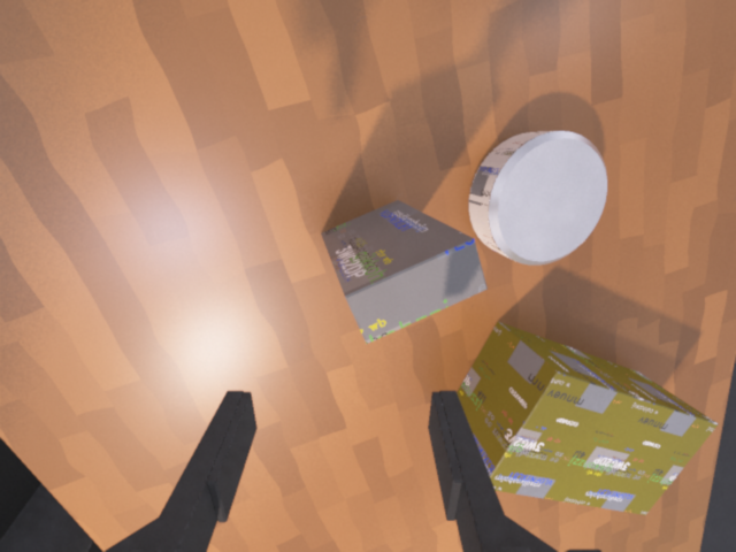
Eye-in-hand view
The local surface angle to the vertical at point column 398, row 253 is 0 degrees.
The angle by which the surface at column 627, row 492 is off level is 0 degrees.
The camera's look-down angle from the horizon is 67 degrees.
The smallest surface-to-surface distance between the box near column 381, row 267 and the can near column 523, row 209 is 4.4 cm.
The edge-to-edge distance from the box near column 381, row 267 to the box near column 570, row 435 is 11.1 cm.
